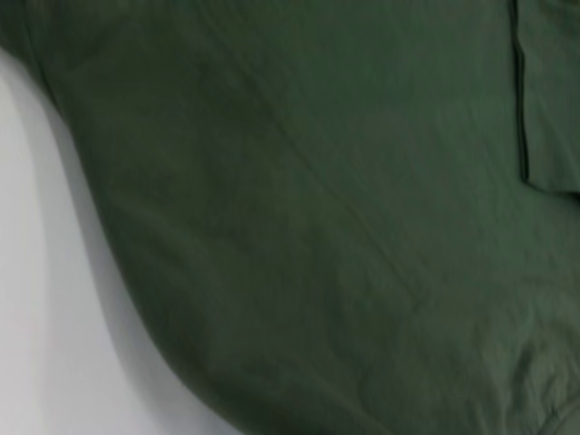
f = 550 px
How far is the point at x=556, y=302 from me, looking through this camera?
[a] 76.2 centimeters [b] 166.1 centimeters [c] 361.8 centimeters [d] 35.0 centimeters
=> d
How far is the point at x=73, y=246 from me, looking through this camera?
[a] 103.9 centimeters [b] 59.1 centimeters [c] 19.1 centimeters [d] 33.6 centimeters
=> c
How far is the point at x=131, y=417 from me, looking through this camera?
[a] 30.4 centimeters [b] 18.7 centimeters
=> b
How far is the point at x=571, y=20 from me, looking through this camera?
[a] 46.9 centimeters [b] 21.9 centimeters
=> a
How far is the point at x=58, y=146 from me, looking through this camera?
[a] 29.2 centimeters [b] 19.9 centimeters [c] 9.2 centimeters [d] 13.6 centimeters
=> b
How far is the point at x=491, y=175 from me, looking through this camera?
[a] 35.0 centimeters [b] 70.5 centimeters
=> a
